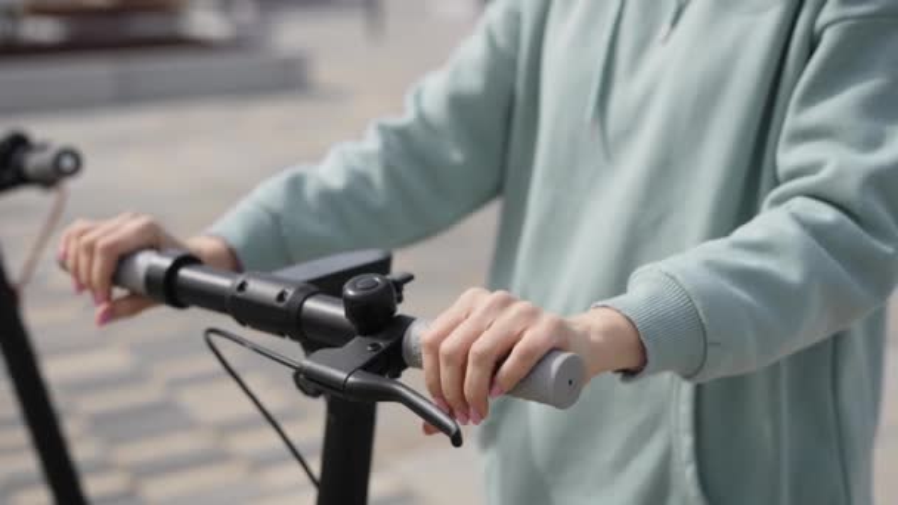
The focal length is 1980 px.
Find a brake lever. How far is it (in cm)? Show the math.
Location: (405, 397)
Edge pixels: (350, 375), (460, 430)
Size in pixels = sqrt((460 - 350)^2 + (430 - 375)^2) = 123 px
Physical size: about 7.5 cm
Depth = focal length * physical size / size in pixels = 1980 * 7.5 / 123 = 120.7 cm
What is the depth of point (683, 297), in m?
1.331
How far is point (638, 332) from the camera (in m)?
1.303
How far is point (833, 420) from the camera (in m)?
1.579
